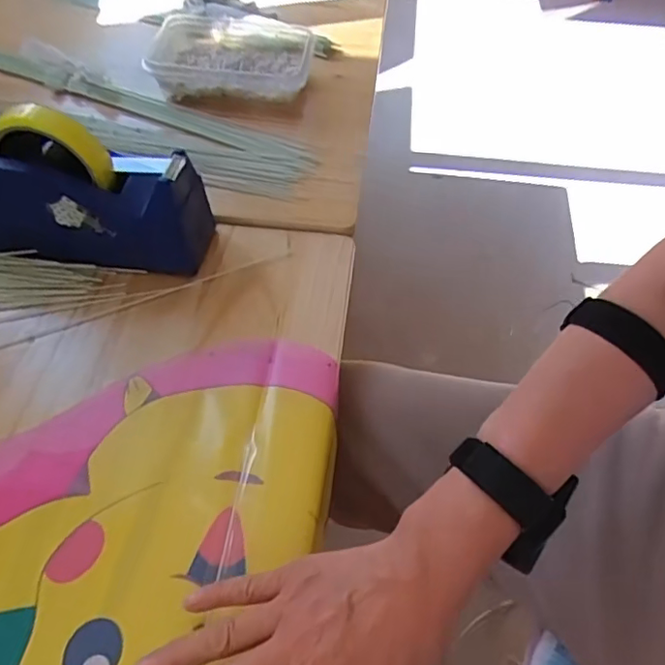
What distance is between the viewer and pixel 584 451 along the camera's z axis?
321mm

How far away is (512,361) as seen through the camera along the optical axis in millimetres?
1320

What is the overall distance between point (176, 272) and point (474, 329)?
862 millimetres

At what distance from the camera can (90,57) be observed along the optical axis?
848 mm

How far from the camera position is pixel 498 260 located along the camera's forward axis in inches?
51.04

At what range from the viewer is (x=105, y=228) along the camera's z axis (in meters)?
0.510

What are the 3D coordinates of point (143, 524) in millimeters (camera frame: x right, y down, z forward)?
(-128, 131, 410)

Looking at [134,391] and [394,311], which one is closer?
[134,391]

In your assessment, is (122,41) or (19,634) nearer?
(19,634)

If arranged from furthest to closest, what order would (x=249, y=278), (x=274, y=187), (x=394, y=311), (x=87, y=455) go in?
(x=394, y=311) → (x=274, y=187) → (x=249, y=278) → (x=87, y=455)

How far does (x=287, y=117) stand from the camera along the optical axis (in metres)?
0.674

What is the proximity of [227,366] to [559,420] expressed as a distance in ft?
0.889

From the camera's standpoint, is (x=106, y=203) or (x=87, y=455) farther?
(x=106, y=203)

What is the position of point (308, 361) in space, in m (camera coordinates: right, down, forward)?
(-0.019, 0.024, 0.482)

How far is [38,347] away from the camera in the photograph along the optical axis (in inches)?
19.60

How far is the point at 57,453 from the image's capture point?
439 mm

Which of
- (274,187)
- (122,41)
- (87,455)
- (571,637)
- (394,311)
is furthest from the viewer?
(394,311)

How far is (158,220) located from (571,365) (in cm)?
34.8

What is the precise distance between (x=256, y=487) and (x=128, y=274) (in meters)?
0.239

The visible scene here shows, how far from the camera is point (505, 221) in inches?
54.31

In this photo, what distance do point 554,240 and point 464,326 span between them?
281mm

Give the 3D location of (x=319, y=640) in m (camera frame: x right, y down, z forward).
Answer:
(-0.006, 0.160, 0.304)

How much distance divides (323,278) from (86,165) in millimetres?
218
